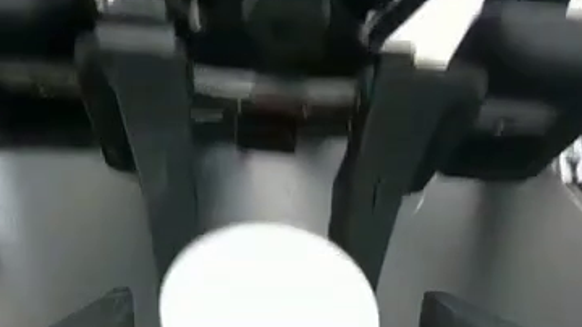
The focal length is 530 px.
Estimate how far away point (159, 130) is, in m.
0.134
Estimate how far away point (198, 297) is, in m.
0.107
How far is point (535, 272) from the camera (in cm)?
34.8
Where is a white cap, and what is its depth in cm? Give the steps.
Location: (270, 322)
Opposite edges: (162, 323), (377, 323)
Span in the image = 377 - 162 = 215 px
Physical span ≈ 4.3 cm
Distance from the camera = focal length × physical span / span in the image = 530 × 4.3 / 215 = 10.6 cm
